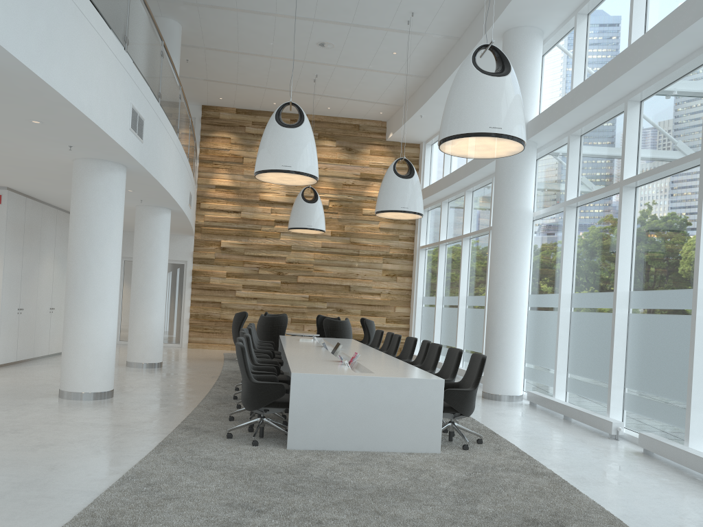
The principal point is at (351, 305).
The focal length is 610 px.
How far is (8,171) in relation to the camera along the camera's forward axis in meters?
8.97

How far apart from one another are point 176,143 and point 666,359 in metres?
8.24

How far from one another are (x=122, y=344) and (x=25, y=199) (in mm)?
6318

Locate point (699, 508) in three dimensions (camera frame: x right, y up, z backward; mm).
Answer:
(2679, -1566, -4691)

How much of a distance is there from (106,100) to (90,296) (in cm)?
257

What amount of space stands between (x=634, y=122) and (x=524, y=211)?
8.20 feet

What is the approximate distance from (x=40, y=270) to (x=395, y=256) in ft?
29.9

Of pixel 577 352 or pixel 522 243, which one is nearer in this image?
pixel 577 352

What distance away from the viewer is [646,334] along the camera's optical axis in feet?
23.9

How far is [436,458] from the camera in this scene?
576 centimetres

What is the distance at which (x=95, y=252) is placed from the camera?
781 centimetres

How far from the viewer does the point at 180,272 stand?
1684 cm

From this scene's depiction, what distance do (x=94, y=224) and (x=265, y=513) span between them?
5270 mm

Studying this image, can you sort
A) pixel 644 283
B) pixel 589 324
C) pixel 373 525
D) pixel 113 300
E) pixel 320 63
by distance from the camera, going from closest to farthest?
pixel 373 525, pixel 644 283, pixel 113 300, pixel 589 324, pixel 320 63

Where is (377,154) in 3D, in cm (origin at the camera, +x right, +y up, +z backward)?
(75, 429, -1724)

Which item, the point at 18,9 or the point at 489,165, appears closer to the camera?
the point at 18,9

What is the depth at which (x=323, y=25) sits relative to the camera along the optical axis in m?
11.6

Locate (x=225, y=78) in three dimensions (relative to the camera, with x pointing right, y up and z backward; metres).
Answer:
(-3.03, 5.46, -14.63)

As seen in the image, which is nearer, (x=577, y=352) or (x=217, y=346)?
(x=577, y=352)

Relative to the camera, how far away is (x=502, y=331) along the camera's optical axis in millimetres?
9969

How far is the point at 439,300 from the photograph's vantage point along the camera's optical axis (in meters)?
15.5

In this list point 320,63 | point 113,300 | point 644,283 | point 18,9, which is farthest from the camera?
point 320,63

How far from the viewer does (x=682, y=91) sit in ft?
22.5
